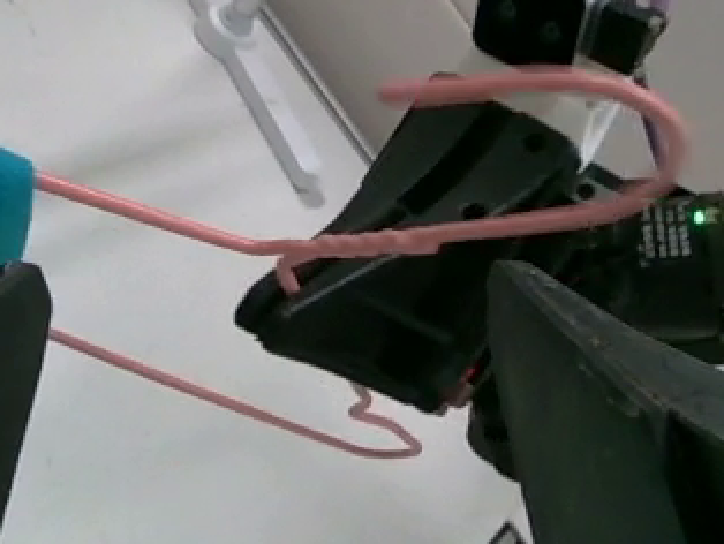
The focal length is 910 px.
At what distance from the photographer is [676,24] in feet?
2.47

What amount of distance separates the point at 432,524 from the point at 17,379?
63.4 cm

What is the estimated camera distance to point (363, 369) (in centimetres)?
28.7

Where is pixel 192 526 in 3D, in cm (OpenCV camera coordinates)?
(-11.1, 16.5, 60.1)

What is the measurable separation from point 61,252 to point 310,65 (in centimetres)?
41.6

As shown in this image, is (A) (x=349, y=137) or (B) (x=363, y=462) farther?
(A) (x=349, y=137)

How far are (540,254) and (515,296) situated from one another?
0.583 ft

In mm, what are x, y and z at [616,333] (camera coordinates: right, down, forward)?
(30, 7, 111)

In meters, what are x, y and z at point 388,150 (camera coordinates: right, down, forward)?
(0.009, -0.041, 0.302)

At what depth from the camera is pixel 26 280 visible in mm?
137

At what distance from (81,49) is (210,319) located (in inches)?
10.15

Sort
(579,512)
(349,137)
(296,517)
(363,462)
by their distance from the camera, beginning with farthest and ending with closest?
(349,137) > (363,462) > (296,517) > (579,512)

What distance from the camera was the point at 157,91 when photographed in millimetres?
767

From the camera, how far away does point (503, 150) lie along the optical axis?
29.4cm

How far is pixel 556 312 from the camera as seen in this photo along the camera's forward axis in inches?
4.67

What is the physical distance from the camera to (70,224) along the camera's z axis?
25.49 inches

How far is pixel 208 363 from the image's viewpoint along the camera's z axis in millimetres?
669

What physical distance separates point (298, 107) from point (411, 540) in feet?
1.35

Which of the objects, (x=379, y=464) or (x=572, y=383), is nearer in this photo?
(x=572, y=383)

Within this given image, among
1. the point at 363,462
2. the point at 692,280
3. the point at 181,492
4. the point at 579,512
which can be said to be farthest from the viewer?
the point at 363,462

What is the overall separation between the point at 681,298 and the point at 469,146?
115 mm

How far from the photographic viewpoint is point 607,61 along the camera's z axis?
1.038 feet
